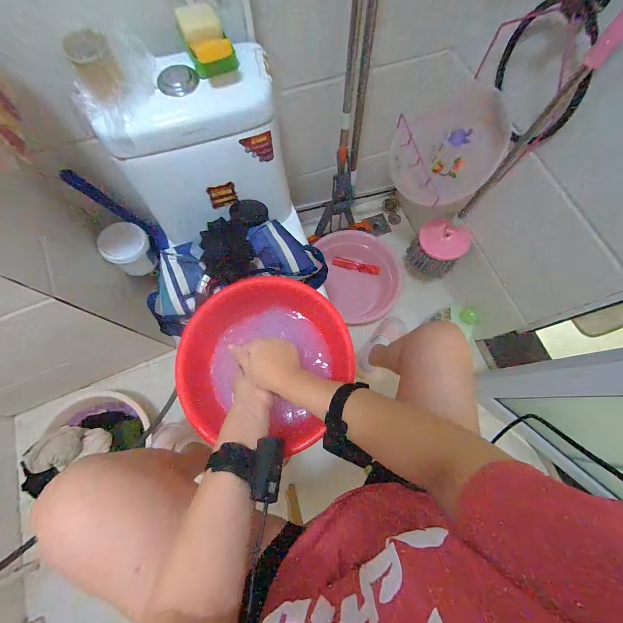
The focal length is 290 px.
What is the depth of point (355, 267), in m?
1.127
